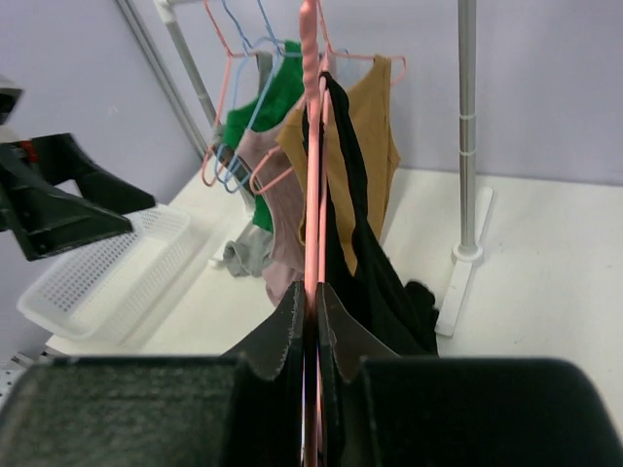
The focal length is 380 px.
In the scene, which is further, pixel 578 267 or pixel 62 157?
pixel 578 267

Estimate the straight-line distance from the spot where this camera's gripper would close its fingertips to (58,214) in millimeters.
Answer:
285

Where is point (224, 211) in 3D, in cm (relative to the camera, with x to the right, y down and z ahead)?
(-24.4, -7.0, 102.1)

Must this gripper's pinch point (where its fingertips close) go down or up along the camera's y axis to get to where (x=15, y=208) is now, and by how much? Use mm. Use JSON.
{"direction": "up", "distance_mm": 43}

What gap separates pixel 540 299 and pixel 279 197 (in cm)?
48.1

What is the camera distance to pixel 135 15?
0.936 meters

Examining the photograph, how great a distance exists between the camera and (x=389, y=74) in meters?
0.645

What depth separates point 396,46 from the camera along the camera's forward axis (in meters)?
0.749

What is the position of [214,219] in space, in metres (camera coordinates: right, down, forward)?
(-0.267, -0.049, 1.011)

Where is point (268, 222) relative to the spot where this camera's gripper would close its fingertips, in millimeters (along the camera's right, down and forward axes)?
(-85, -48, 553)

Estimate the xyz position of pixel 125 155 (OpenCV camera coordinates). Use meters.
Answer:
(-0.506, -0.220, 1.006)

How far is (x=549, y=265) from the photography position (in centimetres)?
69.4

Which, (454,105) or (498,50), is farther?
(454,105)

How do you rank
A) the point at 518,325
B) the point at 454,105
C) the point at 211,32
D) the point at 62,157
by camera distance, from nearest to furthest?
the point at 62,157
the point at 518,325
the point at 454,105
the point at 211,32

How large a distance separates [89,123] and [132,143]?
12.5cm

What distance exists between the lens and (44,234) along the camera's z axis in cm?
32.9

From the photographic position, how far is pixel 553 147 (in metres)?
0.775

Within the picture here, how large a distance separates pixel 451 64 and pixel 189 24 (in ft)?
2.018

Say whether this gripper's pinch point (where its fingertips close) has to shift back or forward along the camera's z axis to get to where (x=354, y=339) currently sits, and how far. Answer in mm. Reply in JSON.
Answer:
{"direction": "back", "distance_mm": 63}

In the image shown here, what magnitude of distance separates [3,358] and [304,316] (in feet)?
3.373

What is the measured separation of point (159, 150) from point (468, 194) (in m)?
0.873

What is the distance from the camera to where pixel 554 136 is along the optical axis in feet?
2.489

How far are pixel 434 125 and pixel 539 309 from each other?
1.450ft

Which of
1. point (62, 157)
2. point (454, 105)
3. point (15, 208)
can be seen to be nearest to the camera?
point (15, 208)

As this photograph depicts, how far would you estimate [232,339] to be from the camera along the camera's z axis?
74.6 cm

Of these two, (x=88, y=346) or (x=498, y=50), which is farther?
(x=88, y=346)

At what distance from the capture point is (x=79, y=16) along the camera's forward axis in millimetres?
844
